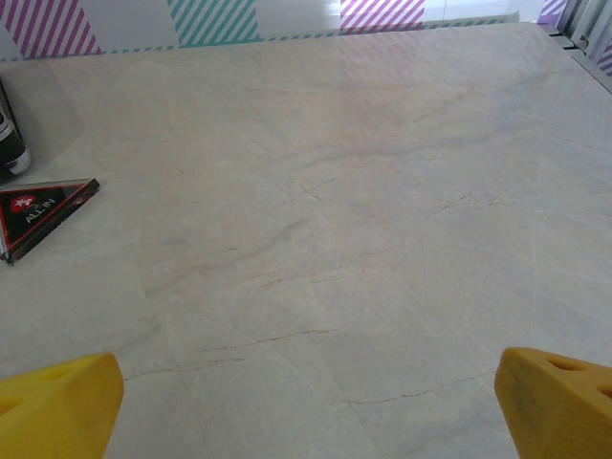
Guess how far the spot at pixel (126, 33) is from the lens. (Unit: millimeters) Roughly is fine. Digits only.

399

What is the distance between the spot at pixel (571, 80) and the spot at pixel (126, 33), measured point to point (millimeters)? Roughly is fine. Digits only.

427

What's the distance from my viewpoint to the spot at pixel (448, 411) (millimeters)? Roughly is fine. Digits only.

151

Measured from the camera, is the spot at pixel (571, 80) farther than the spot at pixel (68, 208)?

yes

